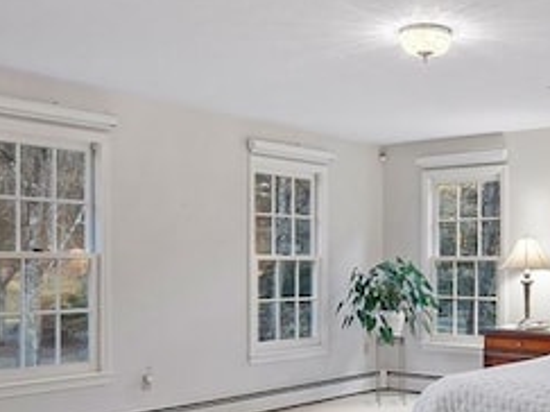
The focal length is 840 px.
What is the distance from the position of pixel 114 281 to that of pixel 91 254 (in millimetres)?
236

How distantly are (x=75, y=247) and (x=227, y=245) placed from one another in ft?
4.04

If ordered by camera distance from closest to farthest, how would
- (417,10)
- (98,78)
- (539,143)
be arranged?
(417,10)
(98,78)
(539,143)

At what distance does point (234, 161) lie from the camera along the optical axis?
6.70 m

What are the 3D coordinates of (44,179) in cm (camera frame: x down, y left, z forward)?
(-15, 141, 566)

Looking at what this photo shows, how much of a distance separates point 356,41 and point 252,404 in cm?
341

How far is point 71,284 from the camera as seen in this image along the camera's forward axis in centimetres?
577

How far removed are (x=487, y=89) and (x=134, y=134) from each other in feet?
7.96

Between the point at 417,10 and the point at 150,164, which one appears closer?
the point at 417,10

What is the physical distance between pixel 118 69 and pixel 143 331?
1.85 m

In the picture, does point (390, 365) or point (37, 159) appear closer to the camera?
point (37, 159)

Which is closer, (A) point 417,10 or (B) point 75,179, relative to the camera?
(A) point 417,10

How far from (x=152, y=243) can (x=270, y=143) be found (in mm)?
1354

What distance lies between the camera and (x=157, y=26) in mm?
4272

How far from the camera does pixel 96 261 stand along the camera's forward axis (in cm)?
585

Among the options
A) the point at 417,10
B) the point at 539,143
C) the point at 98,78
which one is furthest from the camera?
the point at 539,143

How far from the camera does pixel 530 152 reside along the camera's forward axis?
6891 mm

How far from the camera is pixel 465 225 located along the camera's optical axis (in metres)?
7.42

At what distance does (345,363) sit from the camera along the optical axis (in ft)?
24.8

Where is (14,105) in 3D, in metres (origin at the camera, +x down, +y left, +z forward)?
(-0.59, 1.50, 5.40)

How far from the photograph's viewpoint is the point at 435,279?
758cm

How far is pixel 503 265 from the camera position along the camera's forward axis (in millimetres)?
6910

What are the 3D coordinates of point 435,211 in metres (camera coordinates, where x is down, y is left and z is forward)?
(0.05, -1.48, 7.64)
